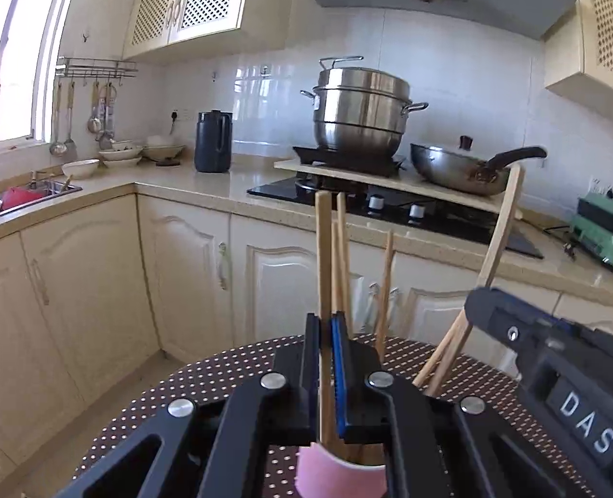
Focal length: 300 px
Prompt: Quick one: the round dotted table located at x=223, y=387 or the spot at pixel x=218, y=135, which is farther out from the camera?
Response: the spot at pixel x=218, y=135

Prompt: Of the spot at pixel x=167, y=243 and the spot at pixel x=339, y=86, which has the smaller depth?
Response: the spot at pixel x=339, y=86

Prompt: Along the viewing direction, how far away is the pink cup located at x=343, y=484 in metres?
Response: about 0.145 m

Prompt: The spot at pixel x=272, y=492 to the spot at pixel x=218, y=135, how far in metres?
Response: about 1.050 m

Prompt: Please report the distance between the lens and the wok located at x=459, y=170. In metres, please.
Response: about 0.634 m

Prompt: what is distance of the steel steamer pot located at x=360, y=113 to the camera
In metres, please.
Response: about 0.714 m

